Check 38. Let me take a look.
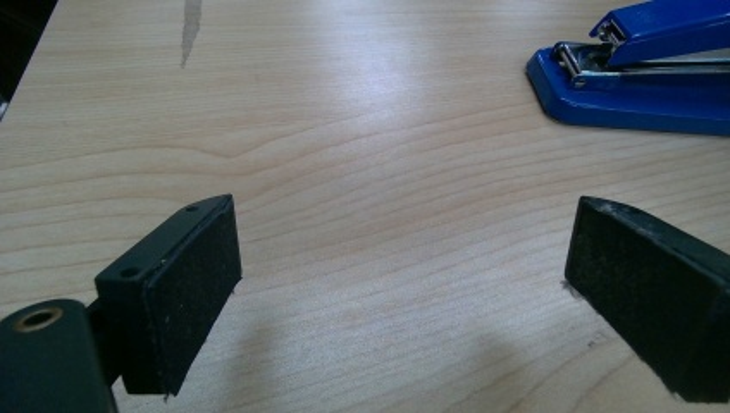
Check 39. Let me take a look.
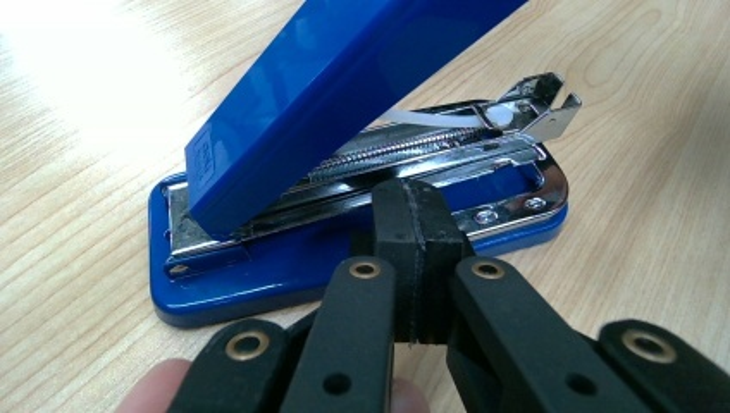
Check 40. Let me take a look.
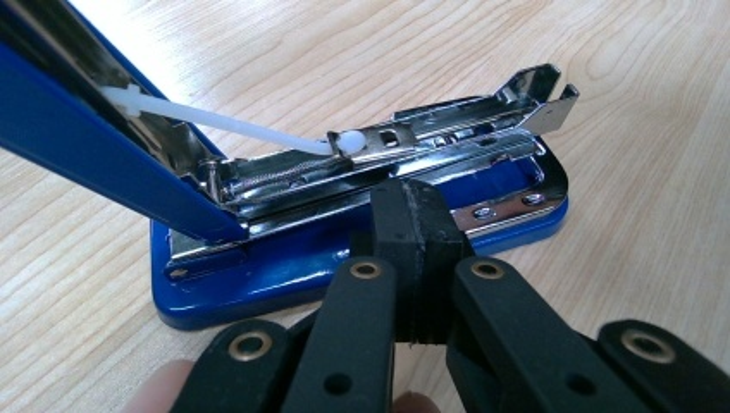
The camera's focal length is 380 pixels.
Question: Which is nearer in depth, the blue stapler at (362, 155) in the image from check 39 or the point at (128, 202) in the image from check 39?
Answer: the blue stapler at (362, 155) in the image from check 39

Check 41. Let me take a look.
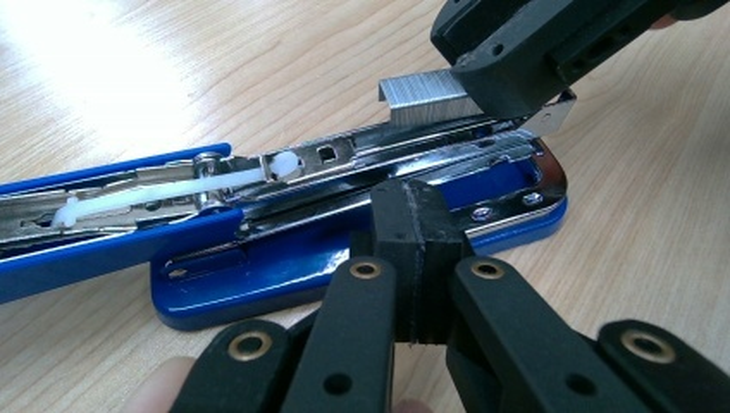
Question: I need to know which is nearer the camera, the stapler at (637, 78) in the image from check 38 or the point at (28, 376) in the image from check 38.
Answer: the point at (28, 376) in the image from check 38

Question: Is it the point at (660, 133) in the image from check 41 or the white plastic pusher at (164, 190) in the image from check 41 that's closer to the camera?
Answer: the white plastic pusher at (164, 190) in the image from check 41

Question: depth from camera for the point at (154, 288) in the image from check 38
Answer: 61 mm

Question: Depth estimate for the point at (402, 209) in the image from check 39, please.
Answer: 74 mm

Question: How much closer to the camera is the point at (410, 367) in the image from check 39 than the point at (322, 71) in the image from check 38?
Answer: 83 mm

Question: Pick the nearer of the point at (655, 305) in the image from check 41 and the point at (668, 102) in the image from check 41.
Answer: the point at (655, 305) in the image from check 41

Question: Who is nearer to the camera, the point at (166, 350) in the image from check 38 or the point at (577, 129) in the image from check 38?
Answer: the point at (166, 350) in the image from check 38

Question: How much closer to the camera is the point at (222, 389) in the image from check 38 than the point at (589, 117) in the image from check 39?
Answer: 64 mm

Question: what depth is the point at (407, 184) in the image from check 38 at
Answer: 145 mm

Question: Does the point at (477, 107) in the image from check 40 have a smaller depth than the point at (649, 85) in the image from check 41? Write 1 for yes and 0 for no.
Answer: 1

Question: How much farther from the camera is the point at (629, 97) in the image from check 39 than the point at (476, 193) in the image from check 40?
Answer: 54 mm

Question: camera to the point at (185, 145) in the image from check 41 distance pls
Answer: 146 mm

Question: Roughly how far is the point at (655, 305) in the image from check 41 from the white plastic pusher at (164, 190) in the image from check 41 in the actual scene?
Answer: 146 mm

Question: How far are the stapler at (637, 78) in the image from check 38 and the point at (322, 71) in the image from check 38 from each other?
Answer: 145 mm

